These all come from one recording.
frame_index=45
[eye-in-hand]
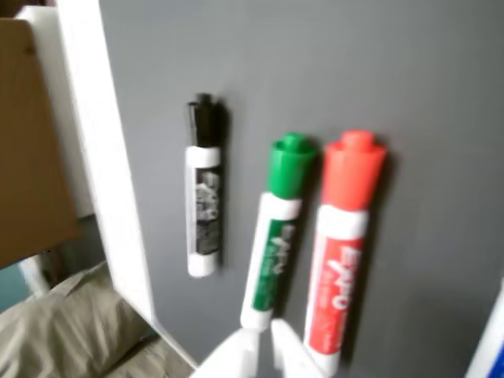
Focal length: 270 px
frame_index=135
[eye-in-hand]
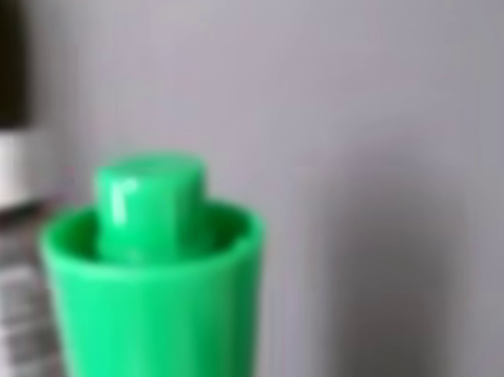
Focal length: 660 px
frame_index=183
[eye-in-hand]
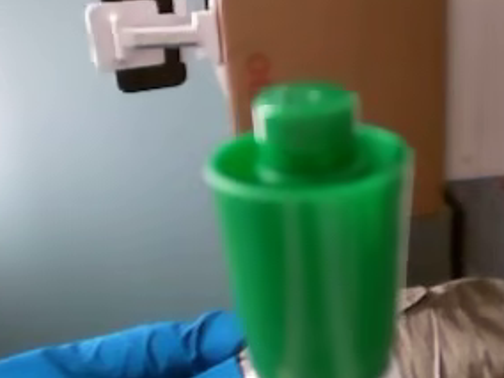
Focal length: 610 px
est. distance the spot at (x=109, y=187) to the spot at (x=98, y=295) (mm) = 387
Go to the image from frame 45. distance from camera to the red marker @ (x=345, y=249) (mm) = 99
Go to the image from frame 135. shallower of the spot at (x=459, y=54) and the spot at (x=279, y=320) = spot at (x=459, y=54)
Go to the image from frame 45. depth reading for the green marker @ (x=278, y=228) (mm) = 121
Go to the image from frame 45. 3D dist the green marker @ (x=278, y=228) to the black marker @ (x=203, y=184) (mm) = 57
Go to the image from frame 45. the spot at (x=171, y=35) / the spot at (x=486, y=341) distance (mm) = 192
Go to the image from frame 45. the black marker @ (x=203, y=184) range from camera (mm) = 157
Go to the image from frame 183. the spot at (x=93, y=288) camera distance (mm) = 2185
